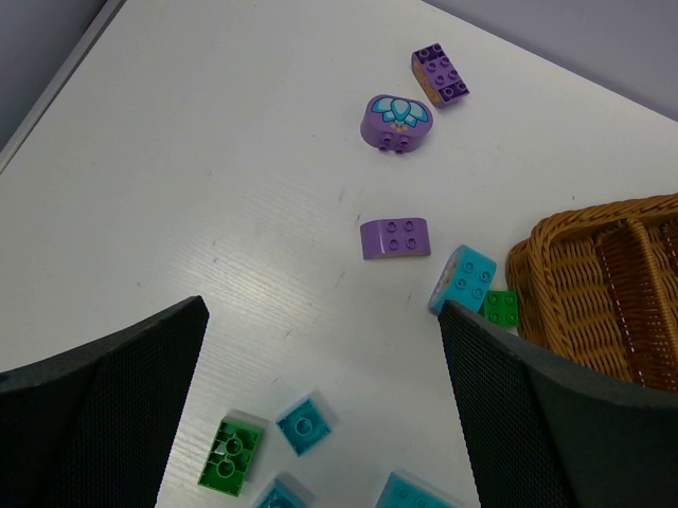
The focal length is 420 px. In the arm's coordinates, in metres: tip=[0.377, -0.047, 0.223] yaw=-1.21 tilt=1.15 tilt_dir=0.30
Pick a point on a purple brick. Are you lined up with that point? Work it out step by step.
Purple brick: at (387, 237)
Going straight down, the gripper lands at: (299, 342)
Gap right in the image ≈ 0.072 m
Gap up in the image ≈ 0.089 m
Image right, in the arm's axes = (cos(yaw), sin(yaw)) = (cos(-1.21), sin(-1.21)) = (0.353, -0.936)
Image up, in the arm's axes = (-sin(yaw), cos(yaw)) = (0.936, 0.353)
Move = gap right × image right + gap up × image up = 0.072 × (0.353, -0.936) + 0.089 × (0.936, 0.353) = (0.109, -0.036) m
Target = tip + move = (0.377, -0.047) + (0.109, -0.036) = (0.486, -0.083) m
Distance to move = √(0.109² + (-0.036)²) = 0.115 m
Lined up (within 0.02 m)? 0.115 ≥ 0.02, so no
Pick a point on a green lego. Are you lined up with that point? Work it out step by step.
Green lego: at (236, 439)
Going straight down, the gripper lands at: (299, 342)
Gap right in the image ≈ -0.045 m
Gap up in the image ≈ -0.075 m
Image right, in the arm's axes = (cos(yaw), sin(yaw)) = (cos(-1.21), sin(-1.21)) = (0.353, -0.936)
Image up, in the arm's axes = (-sin(yaw), cos(yaw)) = (0.936, 0.353)
Move = gap right × image right + gap up × image up = -0.045 × (0.353, -0.936) + (-0.075) × (0.936, 0.353) = (-0.086, 0.016) m
Target = tip + move = (0.377, -0.047) + (-0.086, 0.016) = (0.291, -0.031) m
Distance to move = √((-0.086)² + 0.016²) = 0.087 m
Lined up (within 0.02 m)? 0.087 ≥ 0.02, so no
